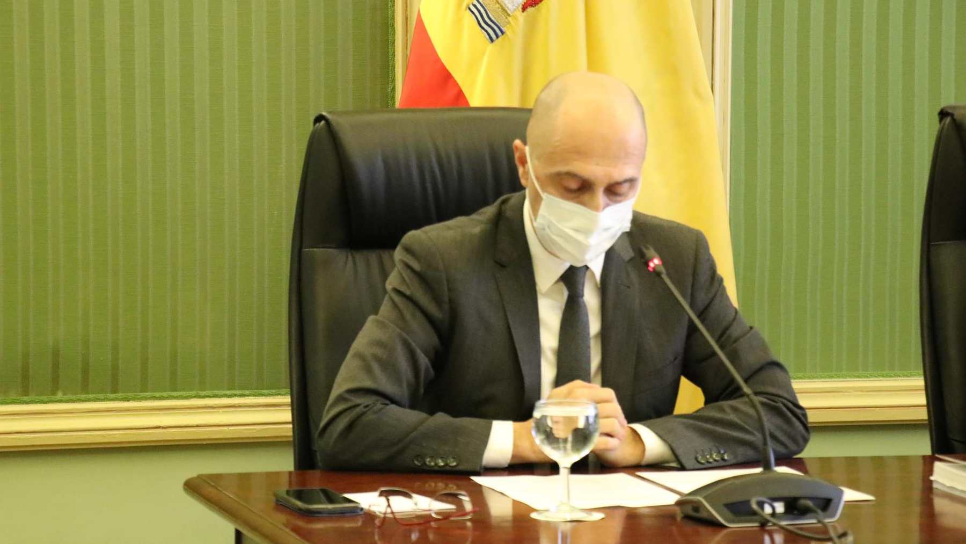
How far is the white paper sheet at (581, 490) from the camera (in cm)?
275.5
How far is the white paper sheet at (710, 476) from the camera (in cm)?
286.4
